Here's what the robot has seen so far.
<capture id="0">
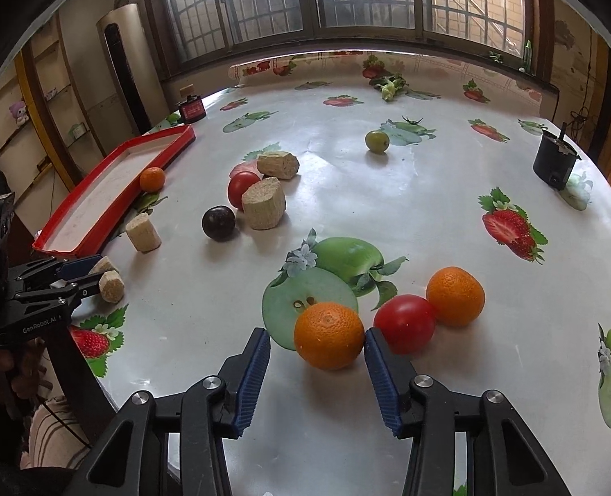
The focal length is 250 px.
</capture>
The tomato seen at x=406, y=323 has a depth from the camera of 11 centimetres.
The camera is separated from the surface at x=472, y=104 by 41 centimetres.
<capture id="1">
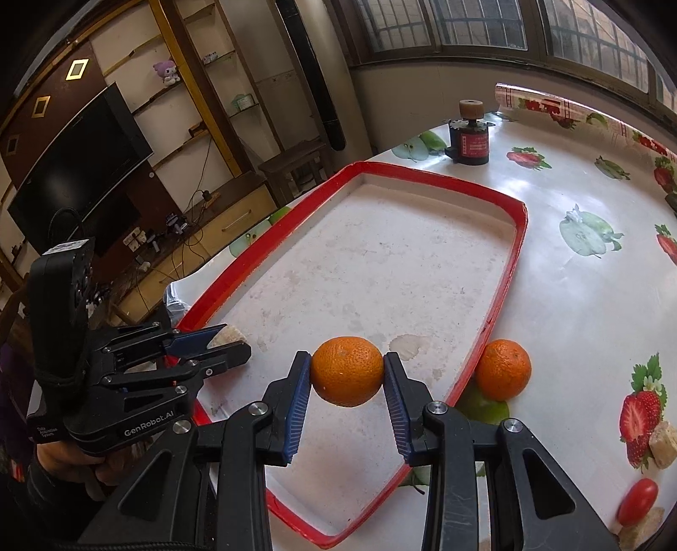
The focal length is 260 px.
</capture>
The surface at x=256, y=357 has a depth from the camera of 20 centimetres.
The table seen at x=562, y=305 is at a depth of 15 centimetres.
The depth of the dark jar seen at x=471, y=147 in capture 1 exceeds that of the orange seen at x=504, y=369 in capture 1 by 16 centimetres.
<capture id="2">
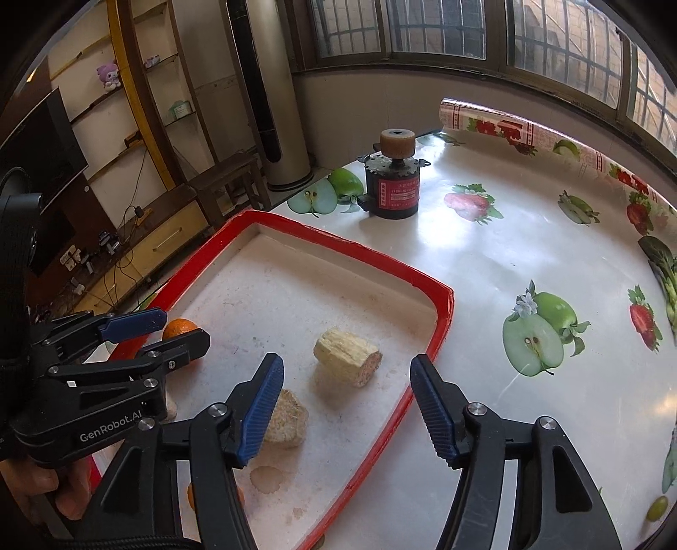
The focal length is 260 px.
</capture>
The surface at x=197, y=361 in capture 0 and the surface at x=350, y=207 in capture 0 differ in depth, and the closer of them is the surface at x=197, y=361 in capture 0.
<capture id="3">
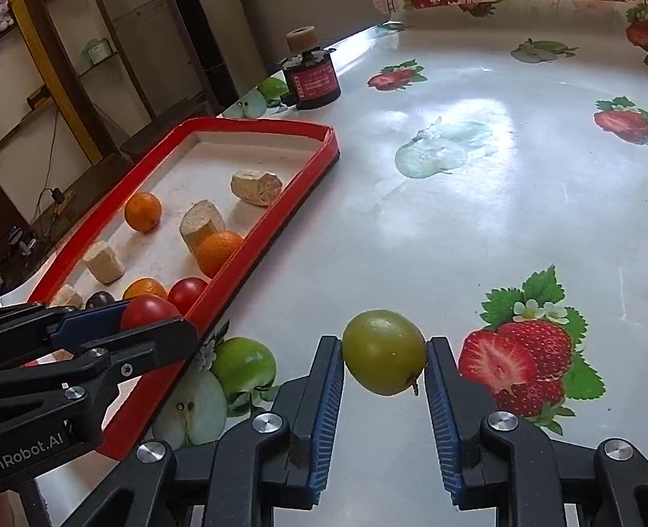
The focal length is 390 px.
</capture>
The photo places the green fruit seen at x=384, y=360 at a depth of 11 centimetres.
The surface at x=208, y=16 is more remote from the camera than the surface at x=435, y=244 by 135 centimetres.
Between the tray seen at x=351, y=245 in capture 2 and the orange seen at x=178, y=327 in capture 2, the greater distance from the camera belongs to the tray.
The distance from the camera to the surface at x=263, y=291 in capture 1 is 24 centimetres.
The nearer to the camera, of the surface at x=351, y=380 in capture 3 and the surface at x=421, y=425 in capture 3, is the surface at x=421, y=425 in capture 3.
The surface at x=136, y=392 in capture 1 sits 10 centimetres from the camera.
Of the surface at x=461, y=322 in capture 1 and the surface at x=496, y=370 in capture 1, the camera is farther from the surface at x=461, y=322 in capture 1.
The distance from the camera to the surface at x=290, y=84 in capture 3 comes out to 41 centimetres.
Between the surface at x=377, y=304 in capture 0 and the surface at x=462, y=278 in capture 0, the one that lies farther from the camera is the surface at x=377, y=304 in capture 0.
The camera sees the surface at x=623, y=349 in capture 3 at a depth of 15 centimetres.
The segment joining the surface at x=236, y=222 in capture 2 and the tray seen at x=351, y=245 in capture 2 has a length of 12 centimetres.
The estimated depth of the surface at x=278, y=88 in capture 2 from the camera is 128 centimetres.
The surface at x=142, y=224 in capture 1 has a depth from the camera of 148 centimetres.
